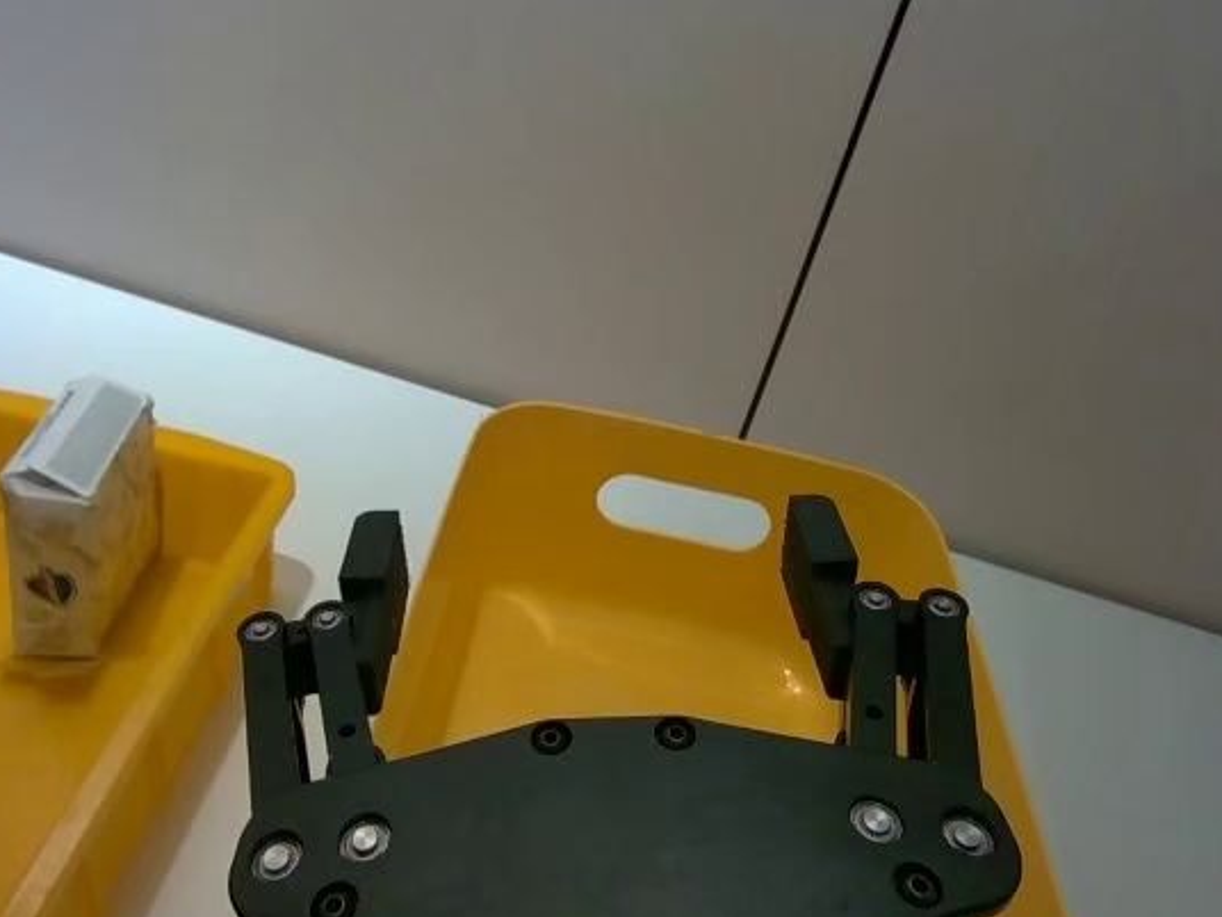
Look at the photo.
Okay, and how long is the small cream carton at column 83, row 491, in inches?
Physically, the small cream carton at column 83, row 491 is about 4.6 inches in length.

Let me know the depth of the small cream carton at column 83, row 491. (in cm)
In this image, the depth of the small cream carton at column 83, row 491 is roughly 32.1 centimetres.

